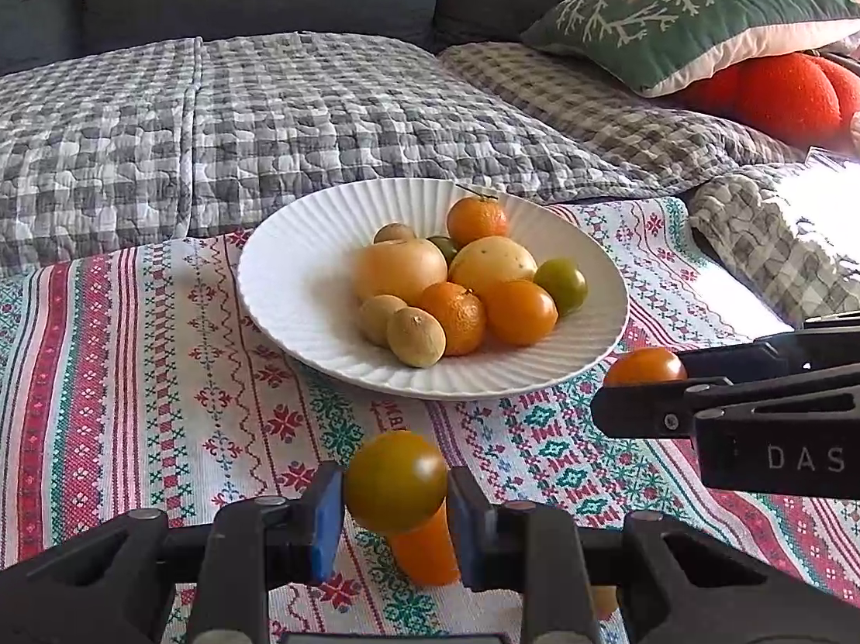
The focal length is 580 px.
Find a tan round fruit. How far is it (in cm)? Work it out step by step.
Location: (417, 336)
Edge pixels: (393, 314), (438, 360)
Size in pixels = √((438 - 393)² + (360 - 314)²) = 64 px
True size ≈ 3.0 cm
Distance = focal length × true size / size in pixels = 580 × 3.0 / 64 = 27.2 cm
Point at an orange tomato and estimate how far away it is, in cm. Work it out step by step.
Location: (520, 308)
Edge pixels: (516, 280), (527, 344)
Size in pixels = √((527 - 516)² + (344 - 280)²) = 65 px
True size ≈ 3.3 cm
Distance = focal length × true size / size in pixels = 580 × 3.3 / 65 = 29.4 cm
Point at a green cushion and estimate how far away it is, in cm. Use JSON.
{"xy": [663, 25], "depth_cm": 50.0}
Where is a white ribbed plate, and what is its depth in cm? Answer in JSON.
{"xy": [296, 260], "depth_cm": 32.6}
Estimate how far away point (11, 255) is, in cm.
33.4
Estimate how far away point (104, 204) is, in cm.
35.7
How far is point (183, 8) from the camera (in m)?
0.703
